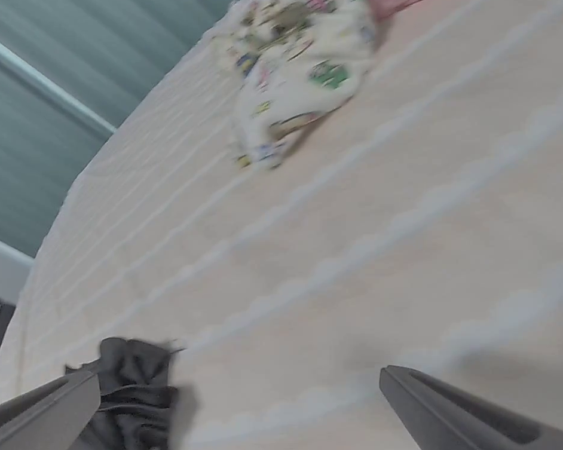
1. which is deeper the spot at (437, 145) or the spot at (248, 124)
the spot at (248, 124)
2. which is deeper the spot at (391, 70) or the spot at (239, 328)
the spot at (391, 70)
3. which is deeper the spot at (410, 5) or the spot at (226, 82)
the spot at (226, 82)
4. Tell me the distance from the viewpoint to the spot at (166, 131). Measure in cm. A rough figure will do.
64 centimeters
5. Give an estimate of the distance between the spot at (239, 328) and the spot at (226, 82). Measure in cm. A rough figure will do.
47 centimeters
